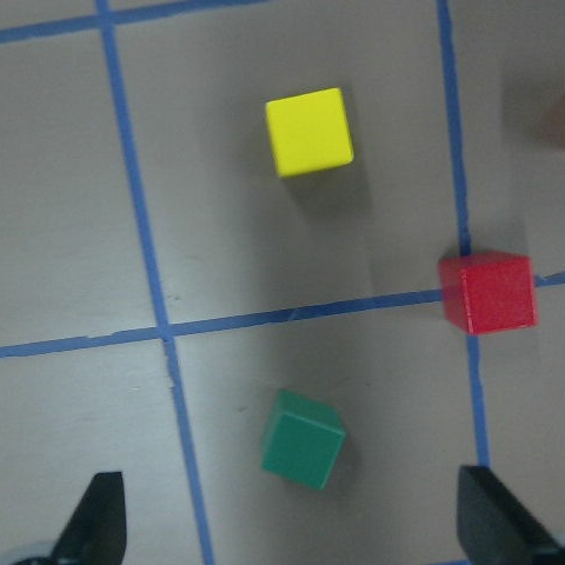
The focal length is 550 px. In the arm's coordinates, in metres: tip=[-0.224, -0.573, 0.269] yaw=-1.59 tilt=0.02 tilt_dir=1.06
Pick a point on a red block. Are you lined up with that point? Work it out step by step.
Red block: at (489, 287)
Going straight down, the gripper lands at: (268, 320)
Gap right in the picture ≈ 0.151 m
Gap up in the picture ≈ 0.030 m
Picture right, in the arm's axes = (cos(yaw), sin(yaw)) = (cos(-1.59), sin(-1.59)) = (-0.019, -1.000)
Picture up, in the arm's axes = (-sin(yaw), cos(yaw)) = (1.000, -0.019)
Move = gap right * picture right + gap up * picture up = 0.151 * (-0.019, -1.000) + 0.030 * (1.000, -0.019) = (0.027, -0.152) m
Target = tip + move = (-0.224, -0.573) + (0.027, -0.152) = (-0.197, -0.725) m
Length of the move = sqrt(0.027^2 + (-0.152)^2) = 0.154 m
Lined up (within 0.02 m)? 0.154 >= 0.02, so no
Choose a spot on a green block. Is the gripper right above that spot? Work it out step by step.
Green block: at (305, 434)
Going straight down, the gripper lands at: (268, 320)
Gap right in the picture ≈ 0.024 m
Gap up in the picture ≈ -0.076 m
Picture right, in the arm's axes = (cos(yaw), sin(yaw)) = (cos(-1.59), sin(-1.59)) = (-0.019, -1.000)
Picture up, in the arm's axes = (-sin(yaw), cos(yaw)) = (1.000, -0.019)
Move = gap right * picture right + gap up * picture up = 0.024 * (-0.019, -1.000) + (-0.076) * (1.000, -0.019) = (-0.076, -0.023) m
Target = tip + move = (-0.224, -0.573) + (-0.076, -0.023) = (-0.300, -0.596) m
Length of the move = sqrt((-0.076)^2 + (-0.023)^2) = 0.079 m
Lined up (within 0.02 m)? 0.079 >= 0.02, so no
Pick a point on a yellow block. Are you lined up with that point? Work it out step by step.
Yellow block: at (307, 126)
Going straight down, the gripper lands at: (268, 320)
Gap right in the picture ≈ 0.027 m
Gap up in the picture ≈ 0.140 m
Picture right, in the arm's axes = (cos(yaw), sin(yaw)) = (cos(-1.59), sin(-1.59)) = (-0.019, -1.000)
Picture up, in the arm's axes = (-sin(yaw), cos(yaw)) = (1.000, -0.019)
Move = gap right * picture right + gap up * picture up = 0.027 * (-0.019, -1.000) + 0.140 * (1.000, -0.019) = (0.139, -0.030) m
Target = tip + move = (-0.224, -0.573) + (0.139, -0.030) = (-0.085, -0.603) m
Length of the move = sqrt(0.139^2 + (-0.030)^2) = 0.142 m
Lined up (within 0.02 m)? 0.142 >= 0.02, so no
